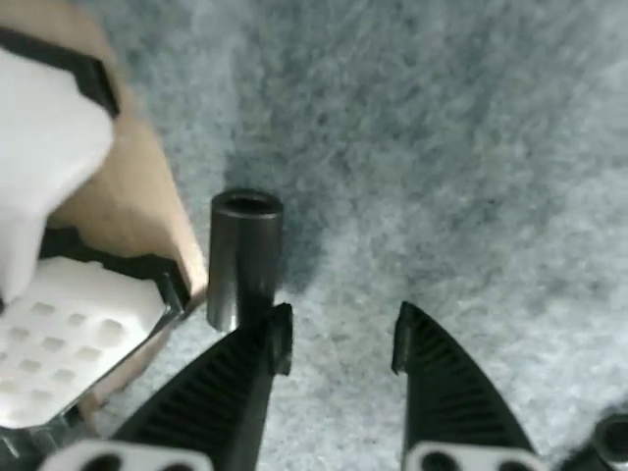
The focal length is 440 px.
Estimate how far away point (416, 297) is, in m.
0.125
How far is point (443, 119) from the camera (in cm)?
10.6
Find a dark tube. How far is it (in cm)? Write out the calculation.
Position in the image: (247, 216)
Edges: (241, 325), (248, 189)
Span in pixels = √((248 - 241)² + (325 - 189)²) = 136 px
True span ≈ 3.5 cm
Distance from the camera = focal length × true span / span in pixels = 440 × 3.5 / 136 = 11.3 cm
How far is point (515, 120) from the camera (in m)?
0.105
